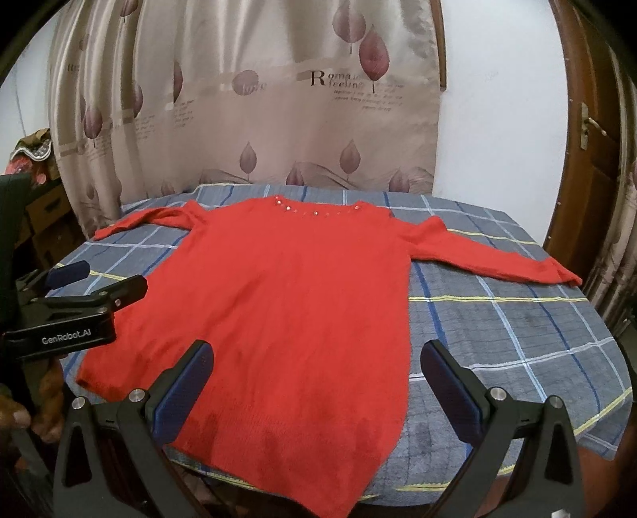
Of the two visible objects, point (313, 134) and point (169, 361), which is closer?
point (169, 361)

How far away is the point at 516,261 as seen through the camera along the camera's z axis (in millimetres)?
337

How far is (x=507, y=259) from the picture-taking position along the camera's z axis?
33.8 cm

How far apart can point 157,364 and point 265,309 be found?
13.0cm

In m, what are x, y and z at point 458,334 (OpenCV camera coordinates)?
(0.151, 0.068, 0.225)

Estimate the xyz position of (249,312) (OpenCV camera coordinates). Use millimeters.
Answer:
(-72, 45, 248)

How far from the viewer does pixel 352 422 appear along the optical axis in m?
0.15

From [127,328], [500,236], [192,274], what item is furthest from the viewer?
[500,236]

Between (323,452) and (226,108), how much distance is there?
0.73m

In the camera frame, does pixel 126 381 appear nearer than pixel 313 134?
Yes

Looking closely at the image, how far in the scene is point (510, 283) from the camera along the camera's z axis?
299mm

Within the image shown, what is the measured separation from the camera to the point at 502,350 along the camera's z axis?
0.646ft

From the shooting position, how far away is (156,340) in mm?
209

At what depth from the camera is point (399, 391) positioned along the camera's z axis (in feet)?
0.57

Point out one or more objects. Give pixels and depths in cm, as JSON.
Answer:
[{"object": "curtain", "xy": [259, 100], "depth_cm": 51.5}, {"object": "hem", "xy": [287, 458], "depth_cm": 12.9}]

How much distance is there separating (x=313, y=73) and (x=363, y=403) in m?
0.63

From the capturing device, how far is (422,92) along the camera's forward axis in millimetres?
446

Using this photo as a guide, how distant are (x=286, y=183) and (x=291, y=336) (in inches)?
20.81
